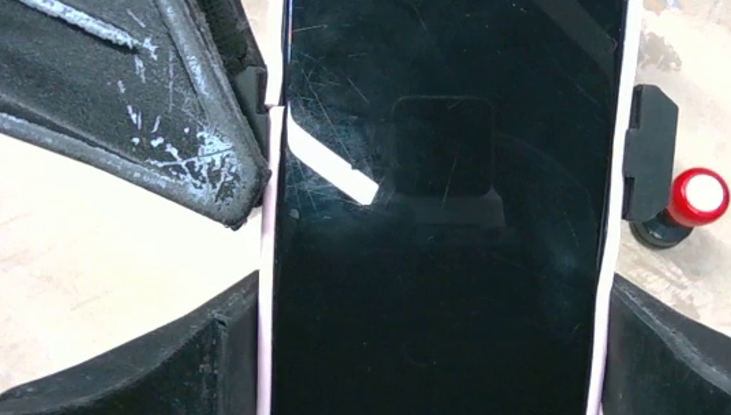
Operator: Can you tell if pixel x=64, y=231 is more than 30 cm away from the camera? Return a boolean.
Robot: true
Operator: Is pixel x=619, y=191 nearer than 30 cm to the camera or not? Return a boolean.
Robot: true
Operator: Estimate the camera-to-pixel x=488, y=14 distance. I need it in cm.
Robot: roughly 11.7 cm
